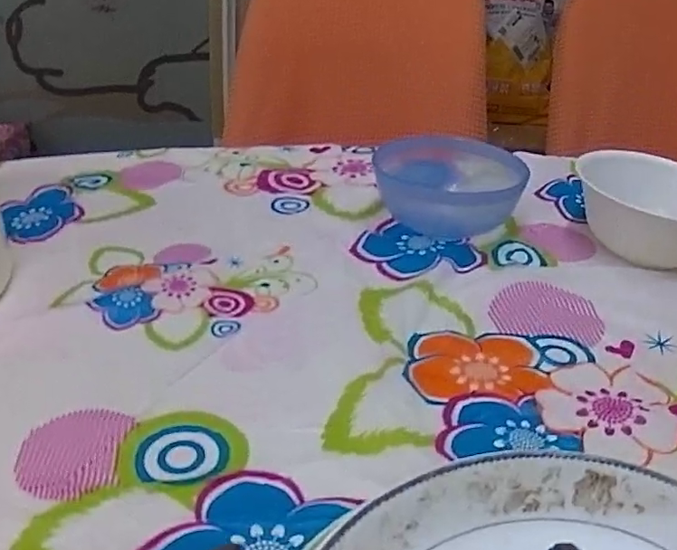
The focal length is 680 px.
Which is nearer to the camera, would you say: pixel (x=181, y=54) or pixel (x=287, y=533)?
A) pixel (x=181, y=54) B) pixel (x=287, y=533)
B
What's the z-distance of pixel (x=107, y=8) from the camera?
A) 255.0 centimeters B) 141.0 centimeters C) 77.9 centimeters
B
depth of pixel (x=105, y=280)
A) 38.6 centimeters B) 94.0 centimeters C) 60.2 centimeters D) 24.7 centimeters
A
Give me the depth of pixel (x=268, y=319).
A) 61.3 centimeters B) 34.9 centimeters
B
Say the depth of pixel (x=268, y=61).
A) 414.2 centimeters B) 253.4 centimeters C) 155.0 centimeters D) 94.8 centimeters
D
Pixel (x=654, y=170): less than 100 centimeters from camera?
A) Yes B) No
A
Pixel (x=181, y=54) from pixel (x=268, y=61), distance?
A) 95.0 centimeters B) 61.8 centimeters
B
